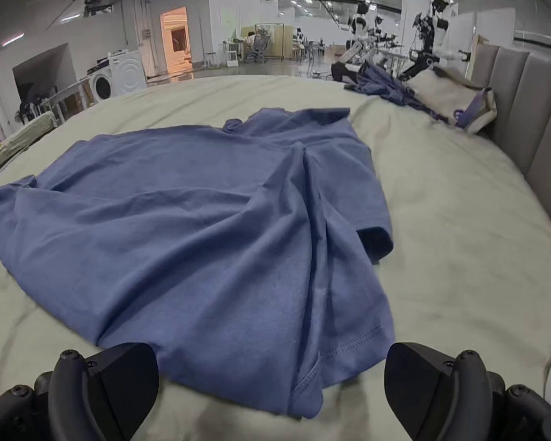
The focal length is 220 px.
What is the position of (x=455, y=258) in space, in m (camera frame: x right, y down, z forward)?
(0.165, 0.029, 0.158)

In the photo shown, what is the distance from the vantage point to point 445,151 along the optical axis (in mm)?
320

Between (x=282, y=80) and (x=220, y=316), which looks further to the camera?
(x=282, y=80)

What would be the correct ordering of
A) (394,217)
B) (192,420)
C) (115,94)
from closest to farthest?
(192,420)
(394,217)
(115,94)

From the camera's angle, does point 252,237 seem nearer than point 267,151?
Yes

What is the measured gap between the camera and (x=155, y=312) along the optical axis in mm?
116

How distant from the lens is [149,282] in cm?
12.5

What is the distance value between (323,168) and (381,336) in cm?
16.6

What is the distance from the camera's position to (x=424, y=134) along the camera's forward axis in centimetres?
36.9

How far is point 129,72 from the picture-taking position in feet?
6.920

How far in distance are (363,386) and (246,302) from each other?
0.275 feet

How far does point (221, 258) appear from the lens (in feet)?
0.464

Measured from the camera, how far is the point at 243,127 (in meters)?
0.313

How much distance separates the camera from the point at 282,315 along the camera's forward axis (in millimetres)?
109

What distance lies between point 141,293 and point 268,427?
11.1 cm

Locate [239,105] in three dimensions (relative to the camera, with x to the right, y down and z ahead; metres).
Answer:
(-0.077, -0.252, 0.445)

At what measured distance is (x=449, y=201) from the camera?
0.214 meters

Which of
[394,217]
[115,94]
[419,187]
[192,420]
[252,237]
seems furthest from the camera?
[115,94]

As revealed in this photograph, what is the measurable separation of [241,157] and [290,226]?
14.7cm

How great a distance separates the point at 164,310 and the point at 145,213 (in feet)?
0.298

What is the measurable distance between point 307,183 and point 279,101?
389 millimetres

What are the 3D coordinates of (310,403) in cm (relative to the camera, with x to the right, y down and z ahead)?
(1.8, 8.9, 8.4)

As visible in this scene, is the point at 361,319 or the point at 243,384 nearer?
the point at 243,384
